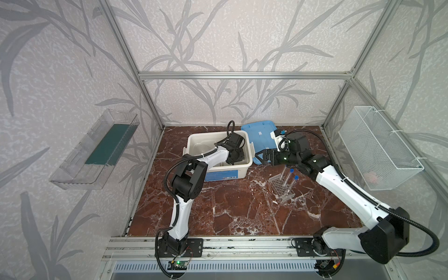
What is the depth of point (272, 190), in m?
0.926
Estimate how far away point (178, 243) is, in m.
0.632
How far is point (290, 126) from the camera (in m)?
1.235
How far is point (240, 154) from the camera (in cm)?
92.4
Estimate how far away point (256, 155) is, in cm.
75.1
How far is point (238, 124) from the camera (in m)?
1.273
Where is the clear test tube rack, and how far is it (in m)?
(281, 189), 0.909 m
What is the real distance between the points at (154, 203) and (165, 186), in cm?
45.7
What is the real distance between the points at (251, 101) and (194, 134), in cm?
43.7
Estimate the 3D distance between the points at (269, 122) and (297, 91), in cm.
28.7
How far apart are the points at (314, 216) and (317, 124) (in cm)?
69.2
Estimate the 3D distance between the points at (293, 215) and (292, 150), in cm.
42.5
